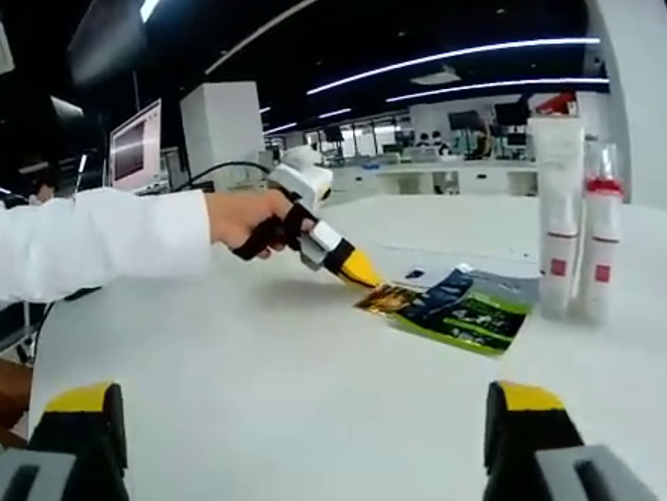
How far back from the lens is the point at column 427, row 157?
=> 3516 mm
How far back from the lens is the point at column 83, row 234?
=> 240 mm
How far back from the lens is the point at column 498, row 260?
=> 409 mm
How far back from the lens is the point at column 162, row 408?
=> 205 mm
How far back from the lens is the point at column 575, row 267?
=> 227 mm
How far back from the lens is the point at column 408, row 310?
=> 312 mm
